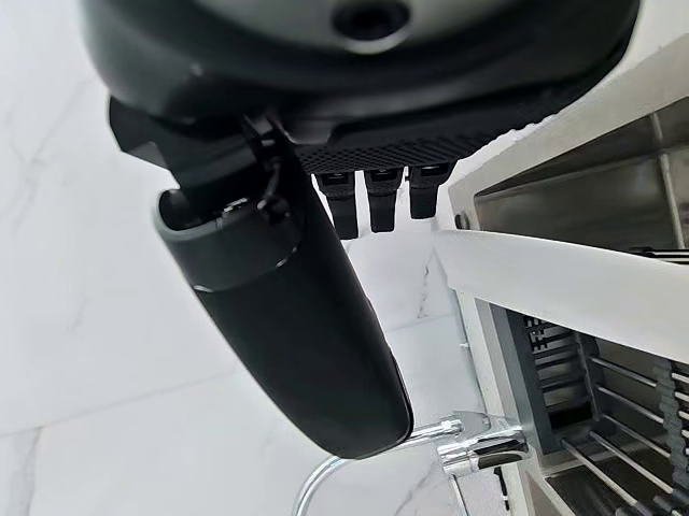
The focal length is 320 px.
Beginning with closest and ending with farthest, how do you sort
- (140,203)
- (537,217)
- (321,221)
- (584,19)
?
1. (584,19)
2. (321,221)
3. (537,217)
4. (140,203)

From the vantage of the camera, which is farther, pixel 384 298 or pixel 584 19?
pixel 384 298

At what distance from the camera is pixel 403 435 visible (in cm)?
8.6

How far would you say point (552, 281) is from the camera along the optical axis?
124mm

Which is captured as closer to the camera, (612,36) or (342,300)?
(612,36)

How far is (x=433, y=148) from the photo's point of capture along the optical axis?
0.067 metres

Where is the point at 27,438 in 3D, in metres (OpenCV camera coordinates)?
(-0.474, 0.257, 0.476)

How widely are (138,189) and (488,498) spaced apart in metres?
0.696

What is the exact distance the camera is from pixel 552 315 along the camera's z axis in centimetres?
13.3

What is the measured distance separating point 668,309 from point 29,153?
694 mm

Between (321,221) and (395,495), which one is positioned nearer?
(321,221)

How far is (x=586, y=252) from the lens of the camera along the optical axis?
0.360 ft

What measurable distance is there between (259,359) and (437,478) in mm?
546

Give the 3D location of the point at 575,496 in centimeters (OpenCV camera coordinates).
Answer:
(23.3, 23.0, 32.1)

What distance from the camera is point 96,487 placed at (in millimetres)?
482

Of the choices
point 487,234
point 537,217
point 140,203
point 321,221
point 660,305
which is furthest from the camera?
point 140,203

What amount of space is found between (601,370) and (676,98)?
0.275m

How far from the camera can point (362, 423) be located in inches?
3.05

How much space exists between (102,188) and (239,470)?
0.462 m

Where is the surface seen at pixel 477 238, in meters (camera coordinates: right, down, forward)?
(0.058, -0.013, 0.140)

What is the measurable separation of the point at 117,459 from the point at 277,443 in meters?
0.242

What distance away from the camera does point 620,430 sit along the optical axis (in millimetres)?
317

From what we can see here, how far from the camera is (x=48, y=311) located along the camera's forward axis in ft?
1.560
